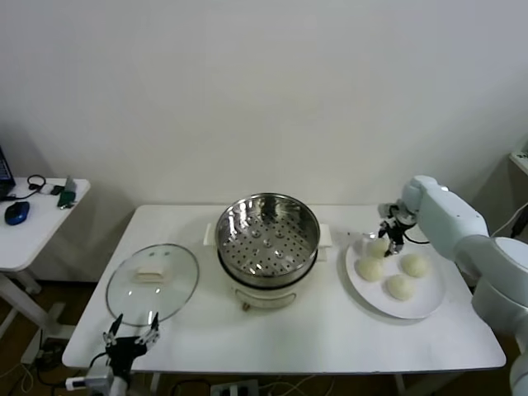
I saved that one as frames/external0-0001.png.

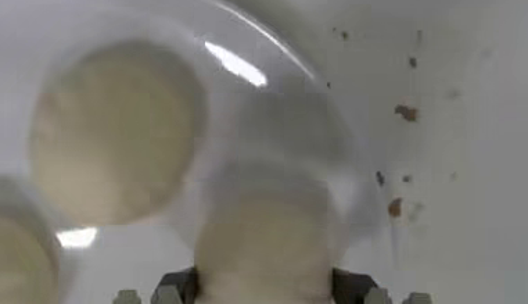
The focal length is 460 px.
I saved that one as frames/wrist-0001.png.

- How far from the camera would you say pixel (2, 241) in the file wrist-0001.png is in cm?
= 23.1
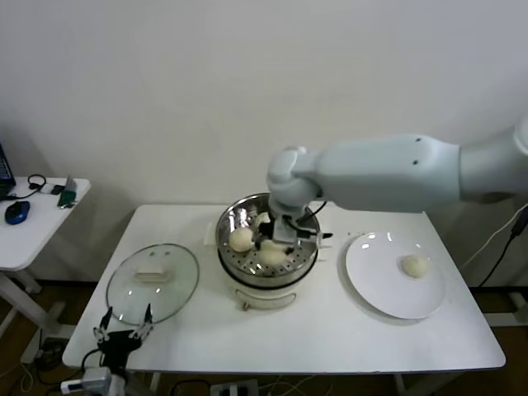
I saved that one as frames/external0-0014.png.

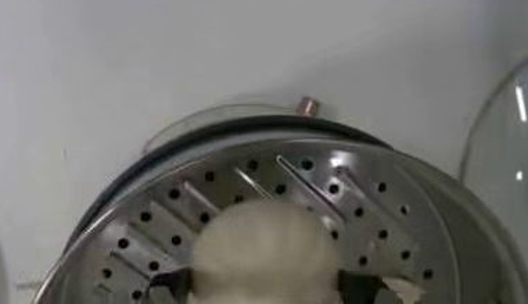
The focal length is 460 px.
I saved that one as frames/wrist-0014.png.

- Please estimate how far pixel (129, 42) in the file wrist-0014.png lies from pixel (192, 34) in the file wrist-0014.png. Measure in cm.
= 5.4
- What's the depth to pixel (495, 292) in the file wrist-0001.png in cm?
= 31.4
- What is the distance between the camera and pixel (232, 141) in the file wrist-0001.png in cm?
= 26.5
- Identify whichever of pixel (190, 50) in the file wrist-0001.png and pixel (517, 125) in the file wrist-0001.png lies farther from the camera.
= pixel (517, 125) in the file wrist-0001.png
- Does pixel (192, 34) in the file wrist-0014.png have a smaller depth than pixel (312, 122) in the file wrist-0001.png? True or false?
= False.
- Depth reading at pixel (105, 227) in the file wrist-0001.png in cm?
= 25.1
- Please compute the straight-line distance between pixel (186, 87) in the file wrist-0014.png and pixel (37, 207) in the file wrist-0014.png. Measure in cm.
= 17.5
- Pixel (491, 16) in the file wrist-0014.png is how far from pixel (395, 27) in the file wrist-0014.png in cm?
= 9.6
